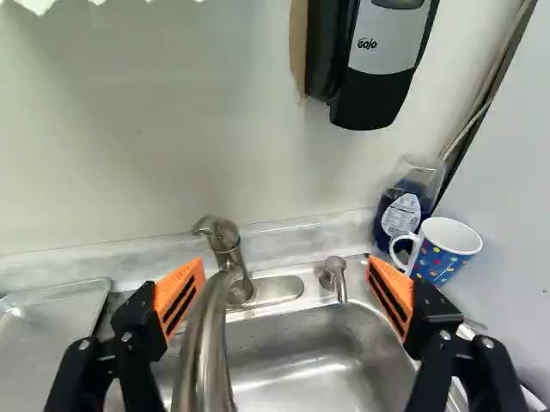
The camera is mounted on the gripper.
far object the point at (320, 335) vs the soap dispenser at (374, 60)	the point at (320, 335)
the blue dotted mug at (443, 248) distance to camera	32.3 centimetres
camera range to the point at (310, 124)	33.6 centimetres
